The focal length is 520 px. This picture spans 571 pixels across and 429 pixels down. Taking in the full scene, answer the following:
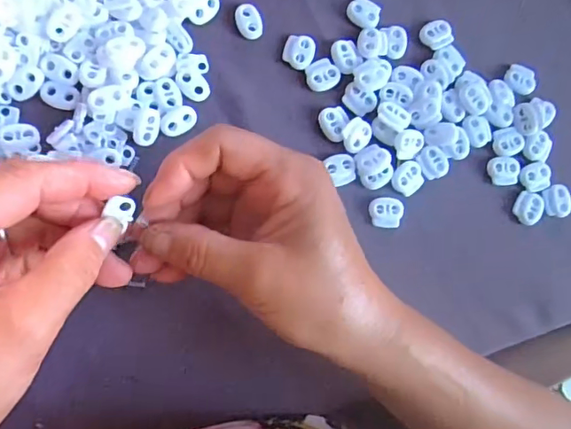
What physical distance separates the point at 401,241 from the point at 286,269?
0.145m

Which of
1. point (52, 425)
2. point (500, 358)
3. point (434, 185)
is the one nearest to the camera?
point (52, 425)

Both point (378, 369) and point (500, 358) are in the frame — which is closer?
point (378, 369)

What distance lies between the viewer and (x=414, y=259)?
346 mm

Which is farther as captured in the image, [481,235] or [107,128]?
[481,235]

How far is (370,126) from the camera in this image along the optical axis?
1.109ft

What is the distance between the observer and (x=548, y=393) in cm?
28.2

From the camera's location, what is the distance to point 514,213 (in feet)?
1.166

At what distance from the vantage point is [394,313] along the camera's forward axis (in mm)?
244

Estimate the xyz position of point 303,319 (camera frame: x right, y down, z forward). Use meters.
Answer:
(0.008, 0.045, 0.224)

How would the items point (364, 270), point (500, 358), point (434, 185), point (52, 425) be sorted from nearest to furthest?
point (364, 270)
point (52, 425)
point (434, 185)
point (500, 358)

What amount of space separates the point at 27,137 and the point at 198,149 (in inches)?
5.33

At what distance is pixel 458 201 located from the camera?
0.352 m

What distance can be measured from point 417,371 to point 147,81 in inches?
8.75

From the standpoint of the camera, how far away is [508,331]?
1.144 feet

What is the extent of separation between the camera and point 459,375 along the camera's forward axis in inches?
10.01

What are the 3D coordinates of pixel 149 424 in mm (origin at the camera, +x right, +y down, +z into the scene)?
(-77, 119, 298)

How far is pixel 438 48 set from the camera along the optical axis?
35.5 cm

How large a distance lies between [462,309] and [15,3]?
0.327 meters

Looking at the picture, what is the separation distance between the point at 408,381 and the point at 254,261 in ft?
0.320

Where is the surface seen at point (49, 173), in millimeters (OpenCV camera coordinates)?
(-90, -16, 198)

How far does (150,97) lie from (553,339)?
2.214 feet

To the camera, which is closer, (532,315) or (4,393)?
(4,393)
